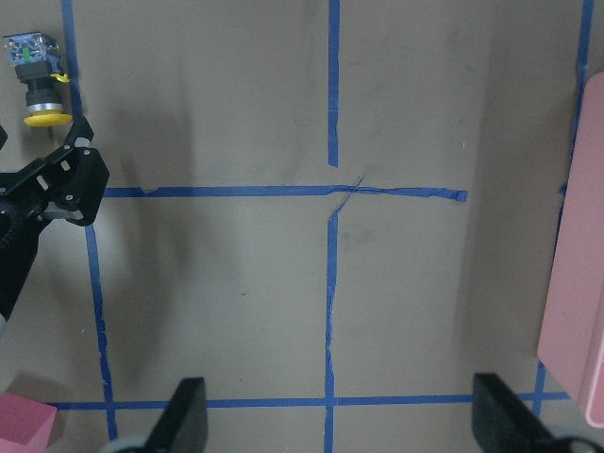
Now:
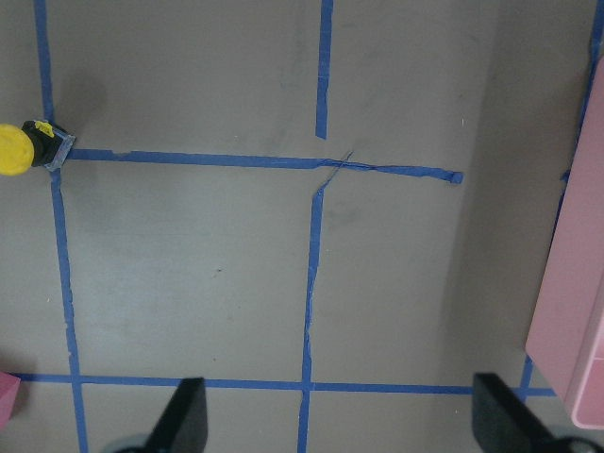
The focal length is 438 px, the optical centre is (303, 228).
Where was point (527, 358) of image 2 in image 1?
[539, 363]
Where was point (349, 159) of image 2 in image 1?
[360, 184]
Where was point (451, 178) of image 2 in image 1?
[456, 197]
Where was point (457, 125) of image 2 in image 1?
[458, 148]
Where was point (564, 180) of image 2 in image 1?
[562, 193]
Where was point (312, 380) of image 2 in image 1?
[335, 396]
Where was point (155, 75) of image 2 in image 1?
[178, 117]
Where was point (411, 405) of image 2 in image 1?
[432, 415]
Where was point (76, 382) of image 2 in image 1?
[110, 409]
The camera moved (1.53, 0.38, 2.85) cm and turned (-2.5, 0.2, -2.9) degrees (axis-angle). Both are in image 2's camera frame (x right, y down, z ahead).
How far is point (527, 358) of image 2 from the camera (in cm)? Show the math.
Match in image 1: (539, 363)
Lens distortion: small
With the camera's turn undone = (539, 363) rotated by (2.5, -0.2, 2.9) degrees = (527, 354)
Parallax in y = 354 - 358 = -4 px, too small to triangulate
Depth by eye ~ 46.6 cm
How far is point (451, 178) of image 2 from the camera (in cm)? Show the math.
Match in image 1: (456, 197)
Lens distortion: small
With the camera's turn undone = (456, 197) rotated by (2.5, -0.2, 2.9) degrees = (457, 186)
Parallax in y = 186 - 178 = 8 px, too small to triangulate
Depth by eye ~ 41.1 cm
